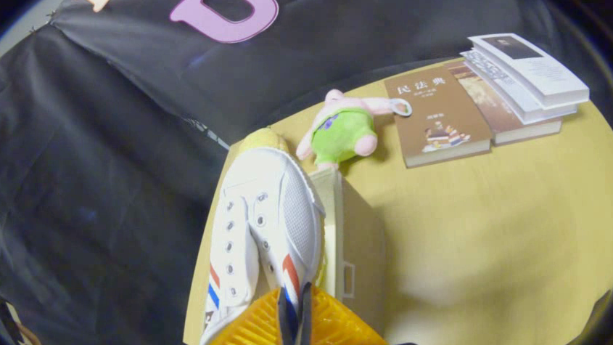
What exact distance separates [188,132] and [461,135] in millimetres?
995

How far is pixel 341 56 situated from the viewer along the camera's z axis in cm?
66.8

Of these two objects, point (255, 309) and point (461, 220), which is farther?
point (461, 220)

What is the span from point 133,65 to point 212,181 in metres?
0.699

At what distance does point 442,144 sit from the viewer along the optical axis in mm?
354

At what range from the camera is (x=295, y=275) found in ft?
0.401

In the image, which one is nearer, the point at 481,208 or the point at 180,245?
the point at 481,208

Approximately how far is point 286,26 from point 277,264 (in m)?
0.739

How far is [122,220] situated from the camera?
64.2cm

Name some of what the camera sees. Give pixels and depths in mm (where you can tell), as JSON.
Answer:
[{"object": "pale storage box", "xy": [357, 240], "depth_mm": 247}, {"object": "yellow table", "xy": [516, 232]}, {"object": "white canvas shoe", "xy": [263, 226], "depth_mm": 146}, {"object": "brown book", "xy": [436, 119], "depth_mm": 391}]

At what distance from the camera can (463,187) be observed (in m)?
0.330

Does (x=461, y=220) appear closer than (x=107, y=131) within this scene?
Yes

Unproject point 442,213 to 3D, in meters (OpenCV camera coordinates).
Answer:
(0.218, 0.069, 0.329)

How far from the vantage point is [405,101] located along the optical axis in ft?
1.452

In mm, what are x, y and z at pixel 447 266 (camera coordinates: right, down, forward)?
(210, 151, 279)

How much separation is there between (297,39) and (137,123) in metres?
0.704

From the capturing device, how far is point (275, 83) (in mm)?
781

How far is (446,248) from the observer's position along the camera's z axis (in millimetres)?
297
